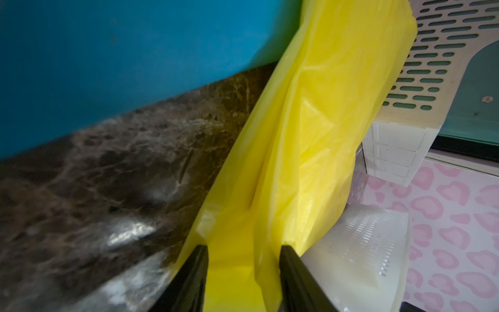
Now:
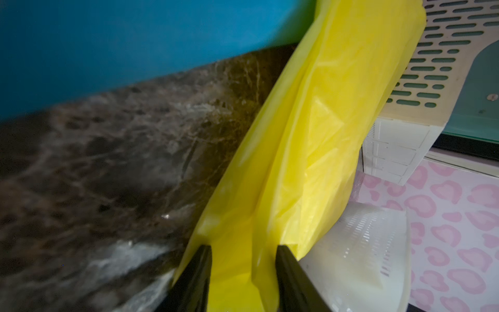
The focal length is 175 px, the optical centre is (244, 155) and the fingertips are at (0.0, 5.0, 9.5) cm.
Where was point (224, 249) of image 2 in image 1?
[221, 246]
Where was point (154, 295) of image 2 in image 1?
[156, 287]
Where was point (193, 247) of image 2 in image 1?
[191, 244]
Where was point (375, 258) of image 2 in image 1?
[373, 259]
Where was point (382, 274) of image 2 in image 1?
[379, 275]
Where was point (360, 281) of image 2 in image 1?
[358, 281]
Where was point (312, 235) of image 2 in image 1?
[309, 234]
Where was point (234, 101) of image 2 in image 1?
[225, 114]
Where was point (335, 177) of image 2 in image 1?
[329, 178]
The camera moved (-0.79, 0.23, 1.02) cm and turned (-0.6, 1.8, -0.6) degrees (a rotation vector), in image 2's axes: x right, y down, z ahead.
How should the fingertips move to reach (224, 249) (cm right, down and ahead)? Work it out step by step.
Same point in image 1: (221, 246)
Lens distortion: small
Without the rotation = (221, 246) rotated by (0.6, -1.8, 0.6) degrees = (215, 244)
Parallax in x = 215 - 224 = -9 px, too small to triangulate
Depth ~ 9.3 cm
Right of the camera ~ -1.1 cm
Down from the camera ~ 4.7 cm
From the fingertips = (right, down, depth) - fingertips = (-1.1, 4.7, 9.3) - (0.0, 5.0, 9.5) = (-1.1, -0.3, -0.2) cm
Would closing now pinch that exact spot? yes
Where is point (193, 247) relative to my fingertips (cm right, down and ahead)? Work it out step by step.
Same point in image 1: (191, 244)
Lens distortion: small
Without the rotation = (191, 244) rotated by (0.6, -1.8, 0.6) degrees = (184, 242)
Parallax in x = 184 - 193 = -9 px, too small to triangulate
Depth ~ 8.5 cm
Right of the camera ~ -2.5 cm
Down from the camera ~ 4.2 cm
From the fingertips = (right, down, depth) - fingertips = (-2.5, 4.2, 8.5) - (0.0, 5.0, 9.5) = (-2.5, -0.8, -1.0) cm
Would closing now pinch that exact spot? maybe
